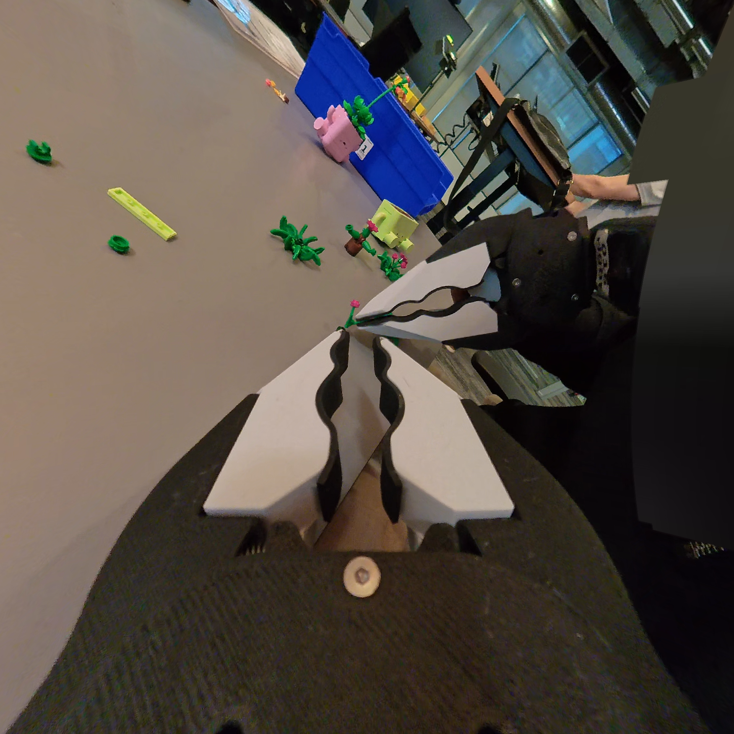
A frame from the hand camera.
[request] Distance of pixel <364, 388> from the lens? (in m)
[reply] Pixel <364, 388> sits about 0.226m away.
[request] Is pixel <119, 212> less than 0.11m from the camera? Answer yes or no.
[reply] No
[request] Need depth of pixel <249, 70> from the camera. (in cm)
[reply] Approximately 40.5cm.
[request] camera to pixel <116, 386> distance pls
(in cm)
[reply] Somewhere near 11.6cm.
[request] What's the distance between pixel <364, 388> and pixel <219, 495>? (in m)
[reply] Around 0.162m.
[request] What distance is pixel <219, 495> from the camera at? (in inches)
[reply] Somewhere near 2.6in.
